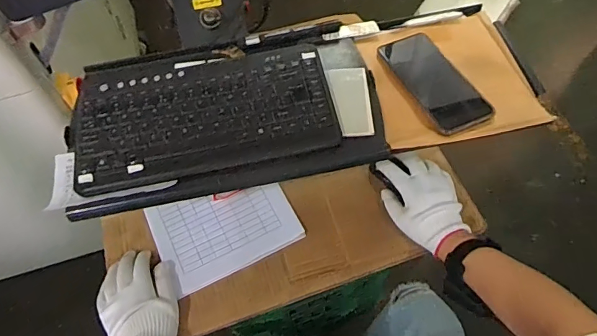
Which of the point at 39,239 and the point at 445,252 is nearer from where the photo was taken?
the point at 445,252

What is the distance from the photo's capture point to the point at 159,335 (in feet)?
1.866

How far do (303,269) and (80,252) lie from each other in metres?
1.095

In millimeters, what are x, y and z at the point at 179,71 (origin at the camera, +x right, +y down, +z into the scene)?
(-160, -130, 588)

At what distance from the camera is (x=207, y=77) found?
574mm

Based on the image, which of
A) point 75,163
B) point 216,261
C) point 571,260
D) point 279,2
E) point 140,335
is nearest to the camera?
point 75,163

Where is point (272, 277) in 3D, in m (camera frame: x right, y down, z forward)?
(-0.038, 0.161, 0.643)

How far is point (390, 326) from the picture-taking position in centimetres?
79.5

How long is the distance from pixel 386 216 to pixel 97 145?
418 mm

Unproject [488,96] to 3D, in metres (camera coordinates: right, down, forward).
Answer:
(0.240, -0.091, 0.555)

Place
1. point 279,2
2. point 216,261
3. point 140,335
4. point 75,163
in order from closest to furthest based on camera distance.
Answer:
point 75,163
point 140,335
point 216,261
point 279,2

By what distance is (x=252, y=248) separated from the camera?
662 millimetres

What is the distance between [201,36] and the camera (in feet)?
2.092

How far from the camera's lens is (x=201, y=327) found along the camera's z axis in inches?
24.14

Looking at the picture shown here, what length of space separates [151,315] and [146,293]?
0.035 m

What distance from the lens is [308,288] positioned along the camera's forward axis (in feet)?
2.083

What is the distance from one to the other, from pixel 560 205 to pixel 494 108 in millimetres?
988

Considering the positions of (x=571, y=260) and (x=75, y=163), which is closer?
(x=75, y=163)

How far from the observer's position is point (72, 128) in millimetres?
556

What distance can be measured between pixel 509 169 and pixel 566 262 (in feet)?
1.038

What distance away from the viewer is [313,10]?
6.446 feet

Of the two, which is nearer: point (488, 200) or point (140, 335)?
point (140, 335)

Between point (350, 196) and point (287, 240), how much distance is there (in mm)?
121
